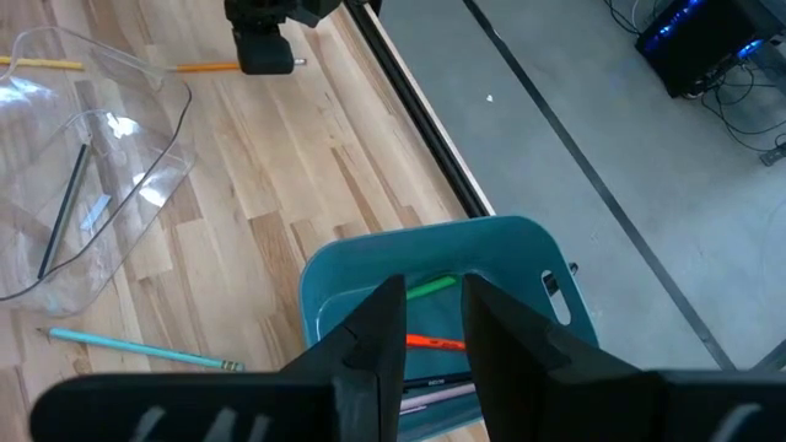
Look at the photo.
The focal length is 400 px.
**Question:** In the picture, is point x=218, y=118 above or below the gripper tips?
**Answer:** above

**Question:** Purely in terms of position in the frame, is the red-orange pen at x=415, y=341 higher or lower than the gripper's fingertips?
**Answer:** lower

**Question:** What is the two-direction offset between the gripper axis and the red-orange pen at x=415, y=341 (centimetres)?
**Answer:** right: 0.6, down: 23.5

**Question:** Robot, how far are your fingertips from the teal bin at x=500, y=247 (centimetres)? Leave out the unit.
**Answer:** 37.8

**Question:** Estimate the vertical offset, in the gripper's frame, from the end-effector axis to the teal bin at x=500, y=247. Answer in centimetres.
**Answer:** down: 13.8

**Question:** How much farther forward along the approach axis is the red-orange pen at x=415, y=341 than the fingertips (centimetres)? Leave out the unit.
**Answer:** 28.7

